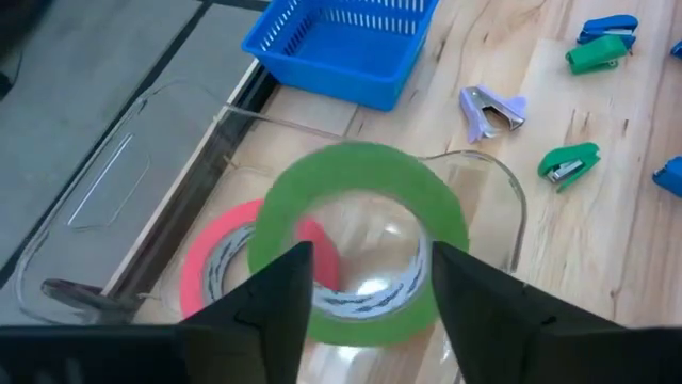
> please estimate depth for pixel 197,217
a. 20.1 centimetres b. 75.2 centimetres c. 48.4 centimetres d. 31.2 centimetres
d
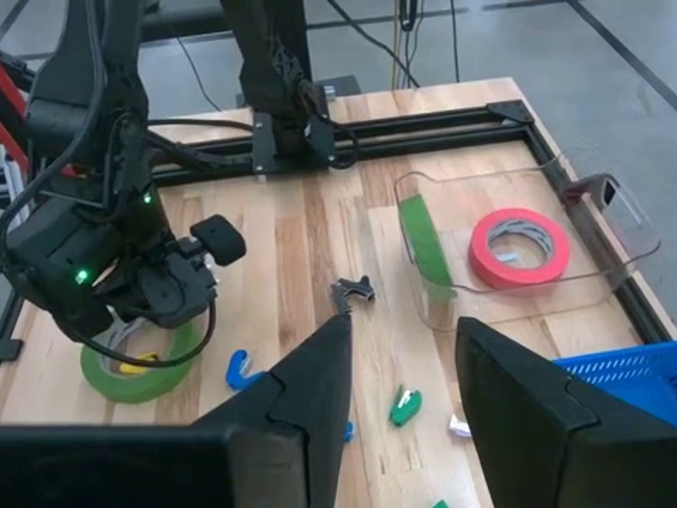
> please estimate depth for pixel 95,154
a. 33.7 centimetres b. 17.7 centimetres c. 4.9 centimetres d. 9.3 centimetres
a
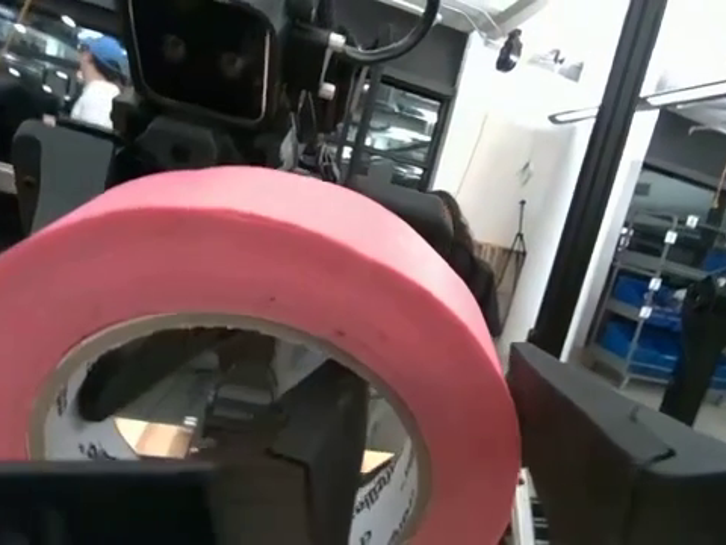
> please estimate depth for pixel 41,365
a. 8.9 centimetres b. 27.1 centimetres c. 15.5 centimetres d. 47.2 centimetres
a
